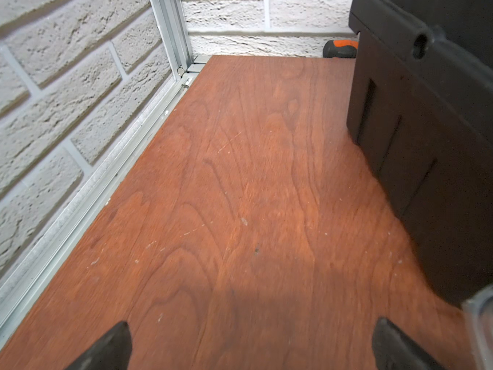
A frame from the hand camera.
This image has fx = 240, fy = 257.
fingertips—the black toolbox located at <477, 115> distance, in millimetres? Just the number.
116
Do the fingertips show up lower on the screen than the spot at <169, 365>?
no
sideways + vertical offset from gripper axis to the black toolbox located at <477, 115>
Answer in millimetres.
right 88, then up 67
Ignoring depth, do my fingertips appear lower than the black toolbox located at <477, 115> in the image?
yes
